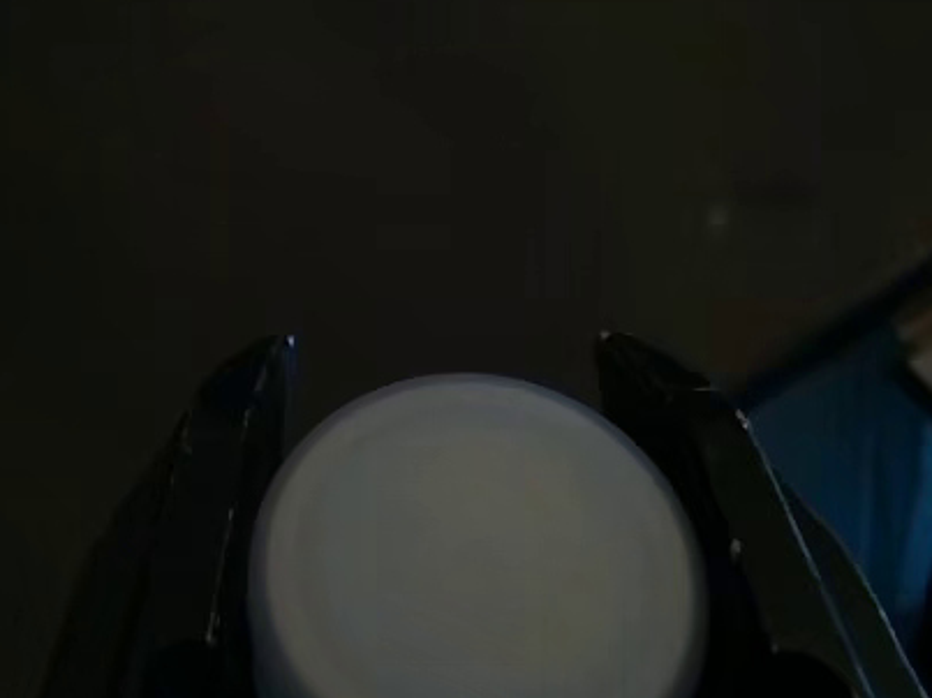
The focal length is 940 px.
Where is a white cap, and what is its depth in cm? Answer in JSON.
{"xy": [477, 597], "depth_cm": 7.0}
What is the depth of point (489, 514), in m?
0.074
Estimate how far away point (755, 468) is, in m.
0.079
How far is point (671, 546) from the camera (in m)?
0.072
